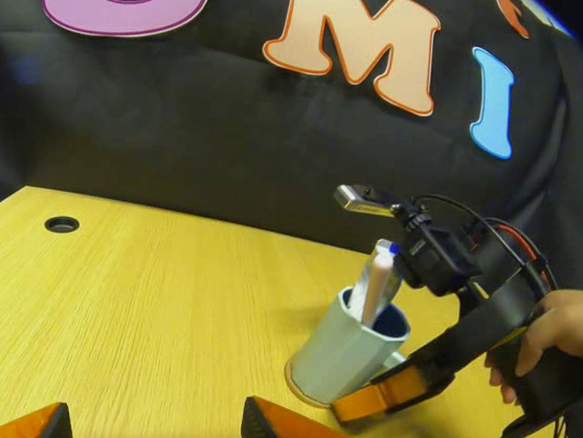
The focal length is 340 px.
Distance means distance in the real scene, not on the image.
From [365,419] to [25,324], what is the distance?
361mm

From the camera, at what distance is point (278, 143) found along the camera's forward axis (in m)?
0.558

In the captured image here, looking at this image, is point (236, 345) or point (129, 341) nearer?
point (129, 341)

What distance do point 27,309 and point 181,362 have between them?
16.7 cm

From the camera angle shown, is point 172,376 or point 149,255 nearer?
point 172,376

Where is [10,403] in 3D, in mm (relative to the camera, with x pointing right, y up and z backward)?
(-194, -155, -144)

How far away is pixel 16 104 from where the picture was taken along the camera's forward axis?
1.240 ft

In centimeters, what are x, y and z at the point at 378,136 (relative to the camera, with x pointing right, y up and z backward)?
(17.0, 17.0, -59.3)

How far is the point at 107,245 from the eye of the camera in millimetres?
397

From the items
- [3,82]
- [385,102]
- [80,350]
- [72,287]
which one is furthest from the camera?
[385,102]

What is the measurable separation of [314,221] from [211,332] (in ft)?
1.218

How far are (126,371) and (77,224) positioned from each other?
29.6cm

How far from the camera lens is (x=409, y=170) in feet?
2.090

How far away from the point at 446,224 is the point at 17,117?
869 mm

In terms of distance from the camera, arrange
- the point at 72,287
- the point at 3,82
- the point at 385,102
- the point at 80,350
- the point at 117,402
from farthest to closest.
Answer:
the point at 385,102 → the point at 3,82 → the point at 72,287 → the point at 80,350 → the point at 117,402

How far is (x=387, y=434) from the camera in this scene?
27.6 centimetres

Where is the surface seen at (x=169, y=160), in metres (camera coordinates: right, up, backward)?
(-0.196, 0.114, -0.526)

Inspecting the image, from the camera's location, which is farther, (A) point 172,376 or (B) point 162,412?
(A) point 172,376

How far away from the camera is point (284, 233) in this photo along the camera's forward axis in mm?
646

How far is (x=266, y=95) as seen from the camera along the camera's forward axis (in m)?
0.513

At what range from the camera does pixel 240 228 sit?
1.975 ft

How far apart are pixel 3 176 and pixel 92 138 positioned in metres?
0.182

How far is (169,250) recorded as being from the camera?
446 millimetres
